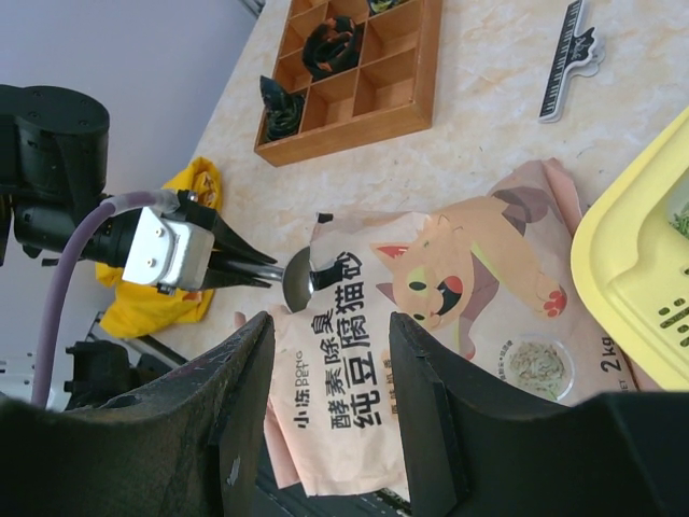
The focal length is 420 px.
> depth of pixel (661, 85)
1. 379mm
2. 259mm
1
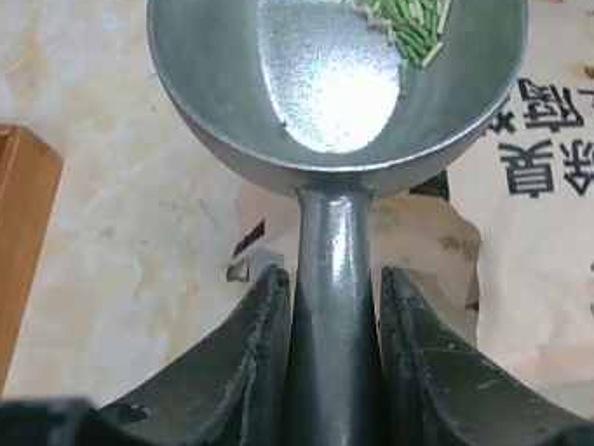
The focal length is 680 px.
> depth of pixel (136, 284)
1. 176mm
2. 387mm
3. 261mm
2
